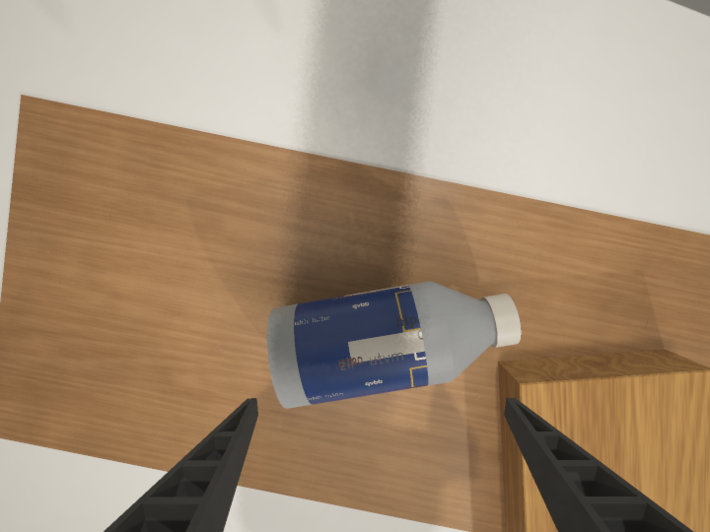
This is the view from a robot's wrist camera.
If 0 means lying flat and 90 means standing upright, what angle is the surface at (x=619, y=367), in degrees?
90

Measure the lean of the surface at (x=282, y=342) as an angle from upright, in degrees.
58

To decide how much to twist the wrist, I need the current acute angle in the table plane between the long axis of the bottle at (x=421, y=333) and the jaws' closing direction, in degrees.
10

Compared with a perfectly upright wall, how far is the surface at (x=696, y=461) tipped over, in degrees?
90

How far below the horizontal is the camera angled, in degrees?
83

